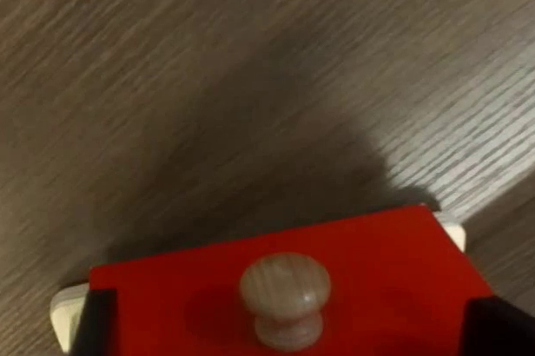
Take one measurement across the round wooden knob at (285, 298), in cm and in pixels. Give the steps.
Real size: about 2.8 cm
Edges: (285, 253), (285, 352)
Apparent size = 352 - 253 = 99 px
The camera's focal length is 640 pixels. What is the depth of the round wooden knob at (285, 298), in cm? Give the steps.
Distance = focal length * real size / apparent size = 640 * 2.8 / 99 = 18.1 cm
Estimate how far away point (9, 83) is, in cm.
20.1
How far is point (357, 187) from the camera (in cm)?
23.0
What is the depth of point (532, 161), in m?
0.228
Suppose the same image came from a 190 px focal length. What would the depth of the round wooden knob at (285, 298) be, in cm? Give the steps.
Distance = focal length * real size / apparent size = 190 * 2.8 / 99 = 5.4 cm
